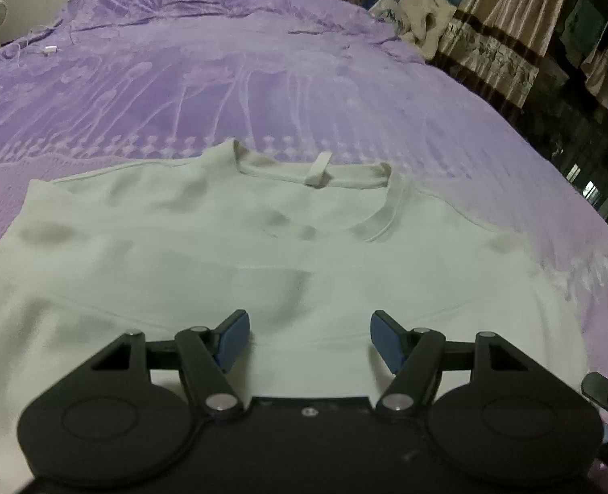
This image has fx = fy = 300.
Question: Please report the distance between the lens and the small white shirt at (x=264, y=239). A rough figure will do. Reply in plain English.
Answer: The small white shirt at (x=264, y=239) sits 209 mm from the camera.

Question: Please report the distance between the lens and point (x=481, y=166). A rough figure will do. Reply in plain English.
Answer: Point (x=481, y=166) sits 424 mm from the camera.

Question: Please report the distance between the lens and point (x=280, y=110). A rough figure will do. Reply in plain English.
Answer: Point (x=280, y=110) sits 355 mm from the camera.

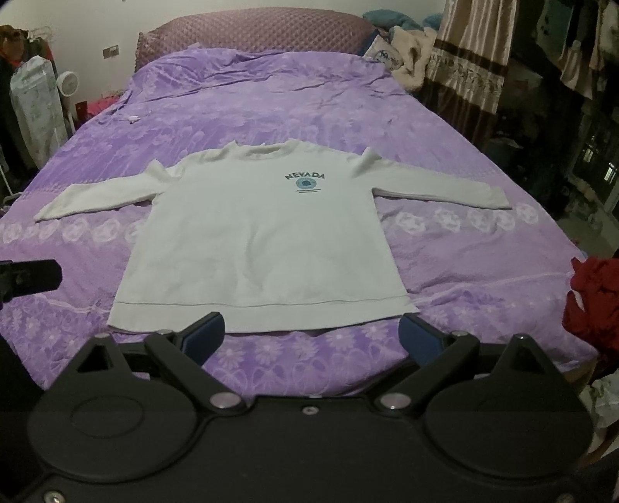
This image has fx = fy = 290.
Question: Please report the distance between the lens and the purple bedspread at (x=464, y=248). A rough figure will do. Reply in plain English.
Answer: The purple bedspread at (x=464, y=248) sits 534 mm from the camera.

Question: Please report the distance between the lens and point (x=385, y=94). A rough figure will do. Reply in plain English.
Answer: Point (x=385, y=94) sits 1349 mm from the camera.

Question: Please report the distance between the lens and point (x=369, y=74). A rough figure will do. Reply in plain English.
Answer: Point (x=369, y=74) sits 1526 mm from the camera.

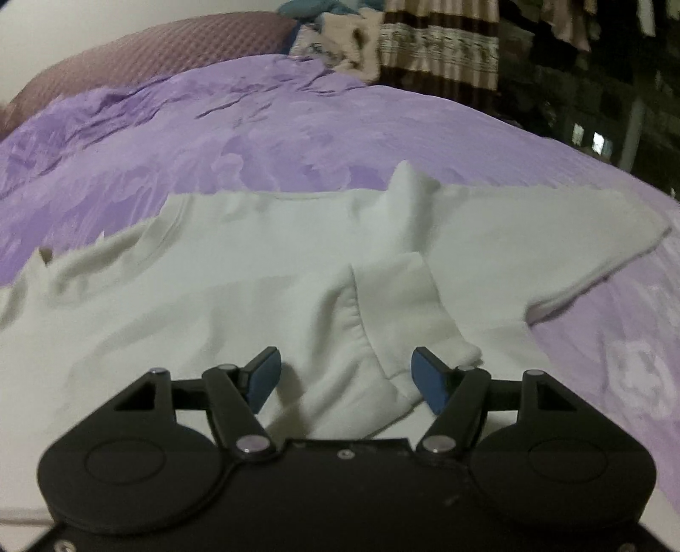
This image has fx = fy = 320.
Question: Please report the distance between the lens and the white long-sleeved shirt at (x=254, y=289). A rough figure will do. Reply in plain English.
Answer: The white long-sleeved shirt at (x=254, y=289) sits 193 mm from the camera.

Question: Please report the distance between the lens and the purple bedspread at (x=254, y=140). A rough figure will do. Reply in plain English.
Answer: The purple bedspread at (x=254, y=140) sits 465 mm from the camera.

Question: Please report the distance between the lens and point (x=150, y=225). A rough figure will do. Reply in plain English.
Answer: Point (x=150, y=225) sits 239 mm from the camera.

